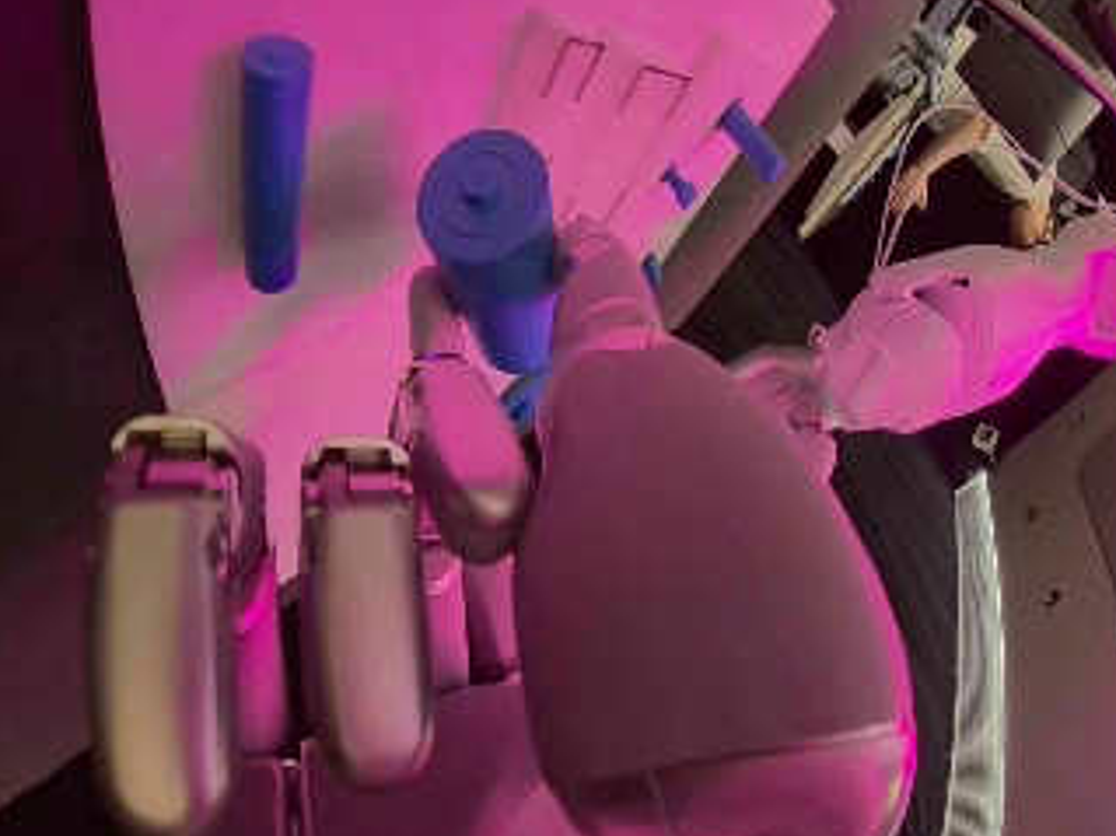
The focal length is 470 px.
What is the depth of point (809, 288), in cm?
202.4
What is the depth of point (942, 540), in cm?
175.7
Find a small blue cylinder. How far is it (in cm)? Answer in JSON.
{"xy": [274, 71], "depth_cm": 7.0}
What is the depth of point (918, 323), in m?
0.297
